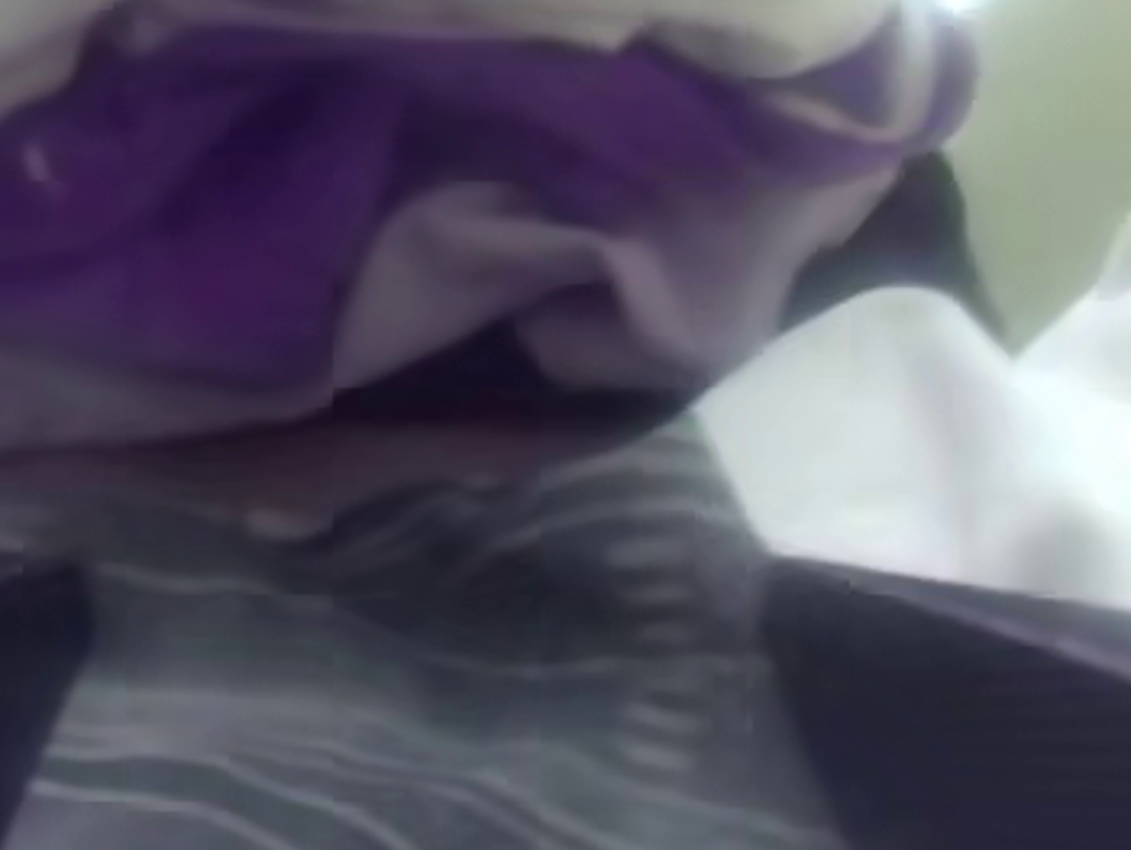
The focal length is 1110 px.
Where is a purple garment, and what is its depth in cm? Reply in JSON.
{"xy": [140, 231], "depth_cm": 17.8}
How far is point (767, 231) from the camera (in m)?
0.194
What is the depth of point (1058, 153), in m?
0.869
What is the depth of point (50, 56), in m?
0.163
